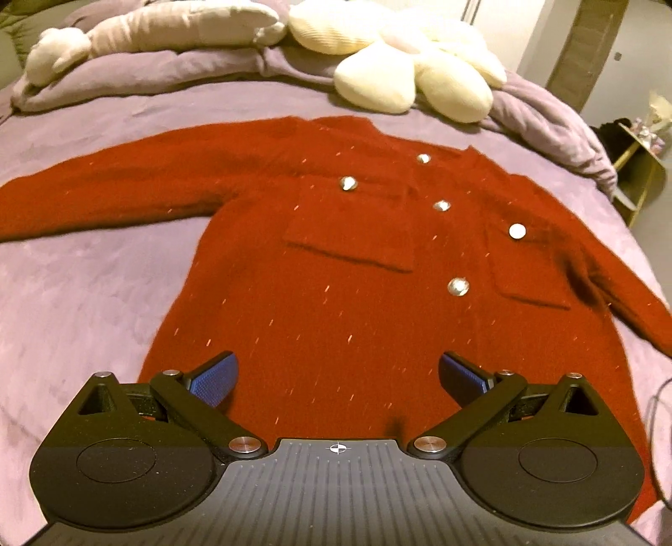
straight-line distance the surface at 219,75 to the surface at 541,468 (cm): 71.0
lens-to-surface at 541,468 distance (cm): 4.6
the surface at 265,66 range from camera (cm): 52.8
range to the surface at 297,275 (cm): 22.9
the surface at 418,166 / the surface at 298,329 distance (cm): 28.1
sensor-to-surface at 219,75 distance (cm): 51.3
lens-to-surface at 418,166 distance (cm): 37.7
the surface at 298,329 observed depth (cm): 20.1
